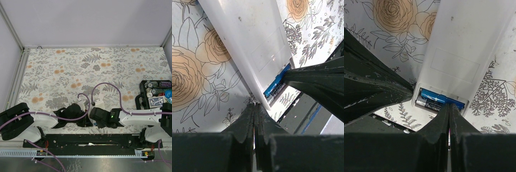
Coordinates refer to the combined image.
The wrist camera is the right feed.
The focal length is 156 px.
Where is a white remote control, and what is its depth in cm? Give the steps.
Pixel: (465, 46)
Edge pixels: (429, 41), (488, 59)
Size in the image = sqrt((488 - 429)^2 + (59 - 41)^2) = 62 px
Physical size ≈ 4.9 cm
Depth = focal length * physical size / size in the image = 156 * 4.9 / 62 = 12.3 cm
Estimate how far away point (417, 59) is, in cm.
14.9
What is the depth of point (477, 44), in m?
0.120
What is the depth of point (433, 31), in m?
0.120
